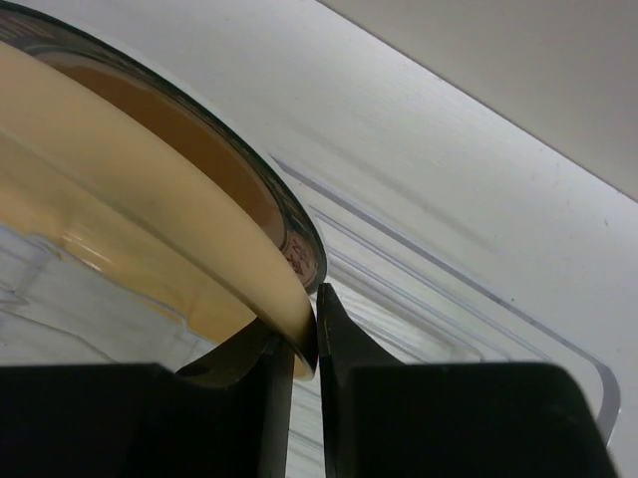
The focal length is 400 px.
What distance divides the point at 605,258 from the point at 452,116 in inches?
7.82

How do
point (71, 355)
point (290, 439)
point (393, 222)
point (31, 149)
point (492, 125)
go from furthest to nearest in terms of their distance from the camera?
point (492, 125) → point (393, 222) → point (290, 439) → point (71, 355) → point (31, 149)

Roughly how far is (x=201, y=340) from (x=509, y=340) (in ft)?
0.821

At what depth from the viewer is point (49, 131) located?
0.074 metres

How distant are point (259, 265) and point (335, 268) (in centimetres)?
20.5

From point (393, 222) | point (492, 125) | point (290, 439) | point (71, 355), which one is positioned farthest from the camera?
point (492, 125)

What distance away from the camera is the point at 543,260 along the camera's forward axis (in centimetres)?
34.7

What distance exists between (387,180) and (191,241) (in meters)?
0.251

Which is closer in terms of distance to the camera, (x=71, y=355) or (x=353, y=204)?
(x=71, y=355)

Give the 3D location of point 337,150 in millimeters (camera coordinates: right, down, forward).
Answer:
(13, -72, 310)

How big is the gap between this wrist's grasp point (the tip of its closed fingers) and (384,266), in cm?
17.0

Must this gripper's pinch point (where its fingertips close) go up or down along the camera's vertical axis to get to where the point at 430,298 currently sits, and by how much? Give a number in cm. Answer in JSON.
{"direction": "down", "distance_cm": 2.6}

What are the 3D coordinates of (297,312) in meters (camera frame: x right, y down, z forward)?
(-0.006, 0.019, 0.109)

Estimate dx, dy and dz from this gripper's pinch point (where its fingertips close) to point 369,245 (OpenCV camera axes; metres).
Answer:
(0.043, -0.016, 0.160)

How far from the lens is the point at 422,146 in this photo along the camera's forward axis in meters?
0.328

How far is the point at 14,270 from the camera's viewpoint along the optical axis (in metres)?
0.249

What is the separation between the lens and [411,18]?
29.9 cm

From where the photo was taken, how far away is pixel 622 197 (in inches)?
14.81

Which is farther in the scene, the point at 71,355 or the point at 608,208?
the point at 608,208

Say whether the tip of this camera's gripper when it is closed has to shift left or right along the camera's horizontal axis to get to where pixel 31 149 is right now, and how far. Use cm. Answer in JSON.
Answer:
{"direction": "left", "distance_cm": 4.8}

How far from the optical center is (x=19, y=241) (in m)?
0.251

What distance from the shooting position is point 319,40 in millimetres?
315

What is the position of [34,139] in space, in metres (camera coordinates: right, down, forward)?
(-0.053, -0.019, 0.072)

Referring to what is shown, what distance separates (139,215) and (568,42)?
0.302 metres

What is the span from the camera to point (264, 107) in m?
0.299

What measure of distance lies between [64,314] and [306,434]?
18.4 cm

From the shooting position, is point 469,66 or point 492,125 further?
point 492,125
